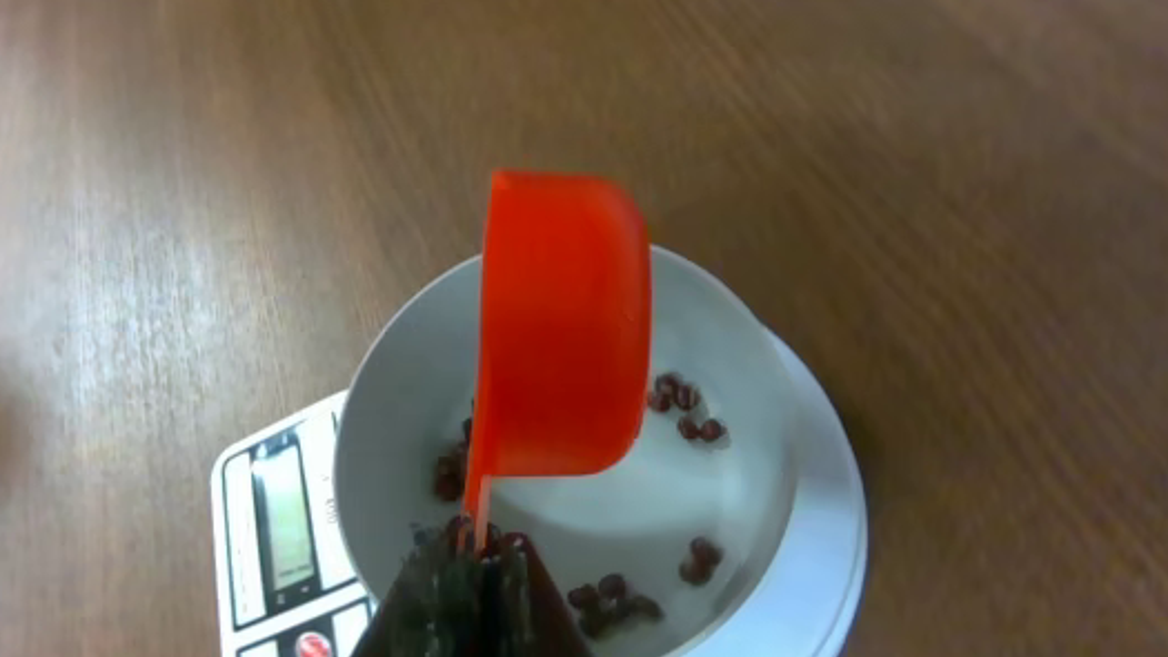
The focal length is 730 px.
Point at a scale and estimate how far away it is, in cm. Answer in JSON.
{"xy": [297, 604], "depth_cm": 25.2}
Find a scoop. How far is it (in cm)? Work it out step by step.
Location: (563, 361)
Edge pixels: (480, 357), (648, 370)
Apparent size = sqrt((648 - 480)^2 + (370 - 357)^2) = 169 px
Actual size: about 2.5 cm
Depth = focal length * actual size / apparent size = 730 * 2.5 / 169 = 10.8 cm
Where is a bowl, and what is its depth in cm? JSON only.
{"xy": [612, 520], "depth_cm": 21.3}
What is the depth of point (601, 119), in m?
0.35
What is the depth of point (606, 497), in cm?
21.7
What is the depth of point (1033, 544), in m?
0.22
